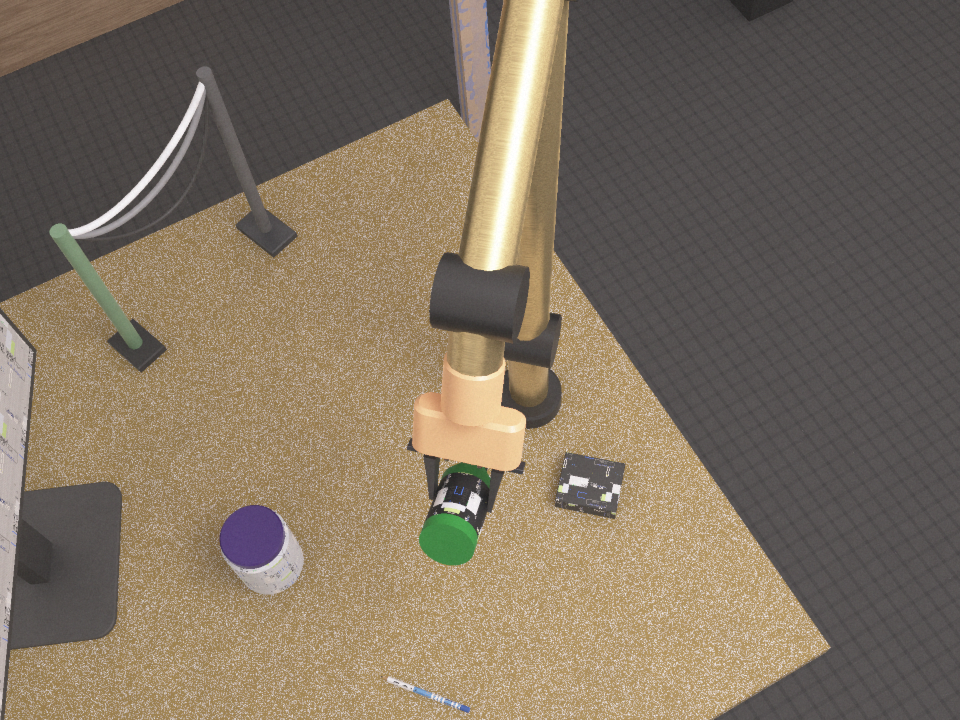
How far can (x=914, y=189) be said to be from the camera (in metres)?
2.768

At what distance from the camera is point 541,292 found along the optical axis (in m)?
1.317

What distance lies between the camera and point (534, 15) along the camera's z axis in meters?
0.970

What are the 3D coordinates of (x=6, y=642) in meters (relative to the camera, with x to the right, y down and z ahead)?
(-0.561, 0.335, 1.318)

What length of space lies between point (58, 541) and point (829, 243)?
1.932 m

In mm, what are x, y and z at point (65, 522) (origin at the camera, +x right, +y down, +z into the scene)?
(-569, 223, 1528)

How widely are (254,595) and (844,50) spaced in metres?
2.286

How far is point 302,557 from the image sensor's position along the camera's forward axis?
1483 millimetres

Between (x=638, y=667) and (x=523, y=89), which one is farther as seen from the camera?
(x=638, y=667)

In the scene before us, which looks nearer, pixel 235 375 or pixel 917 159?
pixel 235 375

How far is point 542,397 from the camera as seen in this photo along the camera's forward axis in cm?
153.4

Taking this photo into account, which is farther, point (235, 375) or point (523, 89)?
point (235, 375)

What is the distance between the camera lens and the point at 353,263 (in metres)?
1.711

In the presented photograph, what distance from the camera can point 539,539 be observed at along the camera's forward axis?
1.490 m

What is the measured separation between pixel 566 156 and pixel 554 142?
5.787 ft

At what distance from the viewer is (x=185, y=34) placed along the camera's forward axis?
314.7 cm

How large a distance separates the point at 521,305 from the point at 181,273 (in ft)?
2.891

